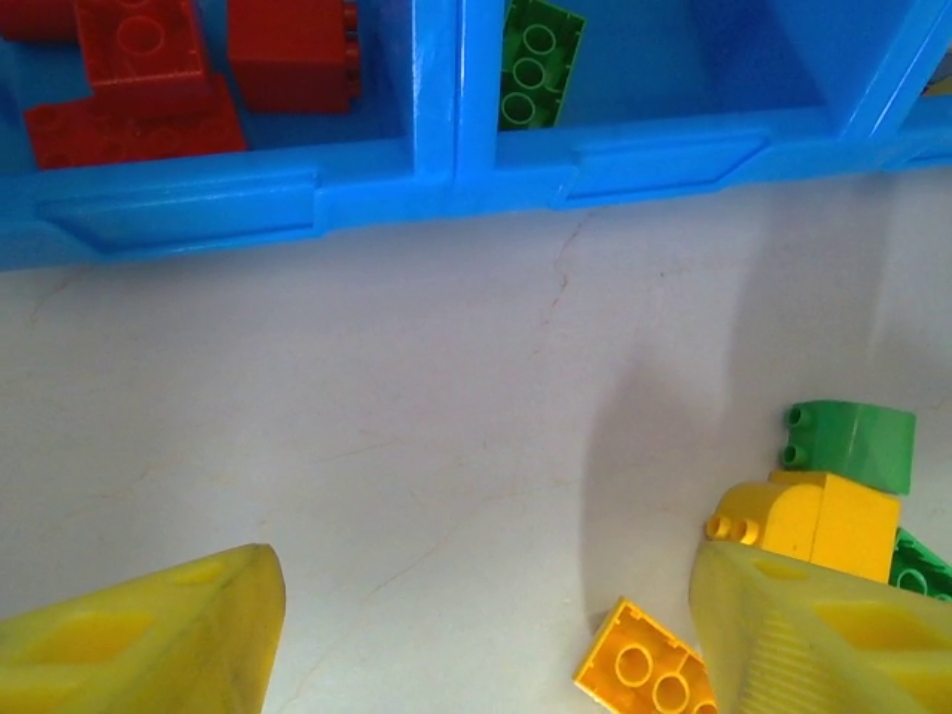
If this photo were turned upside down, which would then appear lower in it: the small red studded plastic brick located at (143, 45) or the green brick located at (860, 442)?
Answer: the small red studded plastic brick
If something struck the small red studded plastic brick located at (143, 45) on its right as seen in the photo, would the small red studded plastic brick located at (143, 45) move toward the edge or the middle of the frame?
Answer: the edge
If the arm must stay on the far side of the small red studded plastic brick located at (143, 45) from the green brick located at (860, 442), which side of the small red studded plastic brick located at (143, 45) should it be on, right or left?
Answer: left
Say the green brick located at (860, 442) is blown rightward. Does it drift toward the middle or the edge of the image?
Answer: the edge
